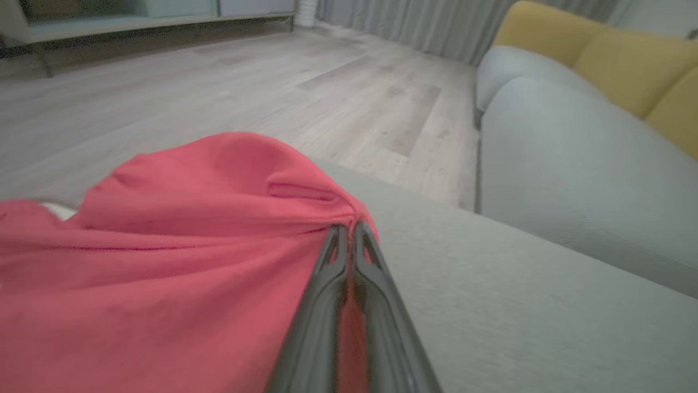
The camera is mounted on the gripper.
Between the spot at (x=550, y=270) and the spot at (x=434, y=155), the one closer to the camera is the spot at (x=550, y=270).
Between the spot at (x=205, y=120) and the spot at (x=146, y=80), the one closer to the camera is the spot at (x=205, y=120).
Between the spot at (x=404, y=25) and the spot at (x=70, y=27), the one closer to the camera is the spot at (x=70, y=27).
